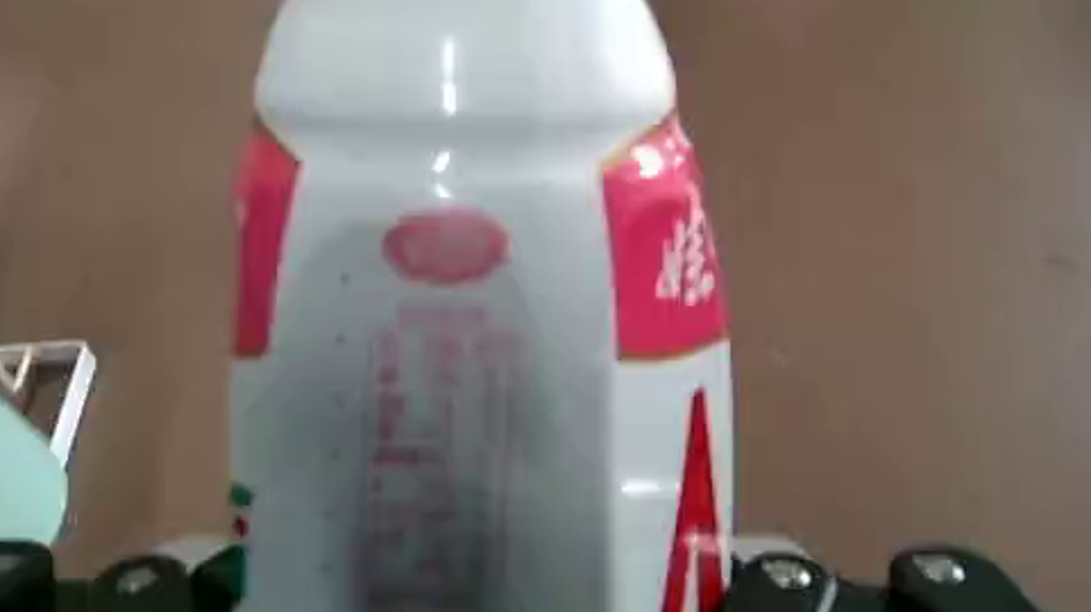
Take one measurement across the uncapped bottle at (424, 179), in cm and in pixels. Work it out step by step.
True size ≈ 4.7 cm
Endpoints: (241, 179), (699, 179)
Apparent size = 699 - 241 = 458 px
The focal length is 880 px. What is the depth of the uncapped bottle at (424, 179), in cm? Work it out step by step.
Distance = focal length * true size / apparent size = 880 * 4.7 / 458 = 9.0 cm
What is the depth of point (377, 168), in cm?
8.4
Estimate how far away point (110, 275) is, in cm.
45.3
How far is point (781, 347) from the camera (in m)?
0.429
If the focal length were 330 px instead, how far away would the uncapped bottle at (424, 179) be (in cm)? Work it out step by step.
Distance = focal length * true size / apparent size = 330 * 4.7 / 458 = 3.4 cm
